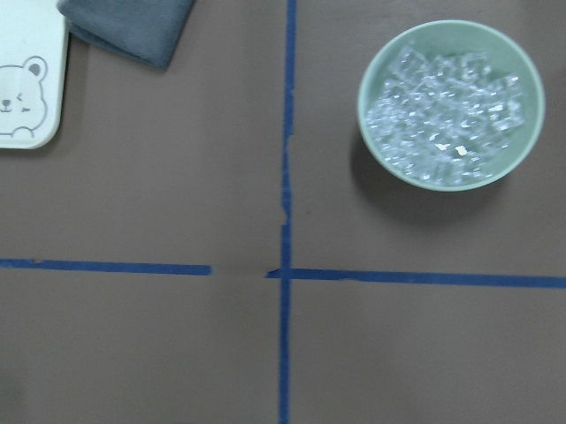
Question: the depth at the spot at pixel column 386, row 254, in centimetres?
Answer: 36.8 cm, roughly.

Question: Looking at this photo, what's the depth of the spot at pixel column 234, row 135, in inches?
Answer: Somewhere near 15.8 in.

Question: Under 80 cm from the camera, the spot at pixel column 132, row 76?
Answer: Yes.

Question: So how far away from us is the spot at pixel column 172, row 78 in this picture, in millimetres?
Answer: Estimated at 417 mm.

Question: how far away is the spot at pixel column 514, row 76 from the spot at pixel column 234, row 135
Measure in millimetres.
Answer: About 245 mm.

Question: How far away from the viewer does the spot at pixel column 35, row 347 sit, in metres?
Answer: Roughly 0.419 m from the viewpoint.

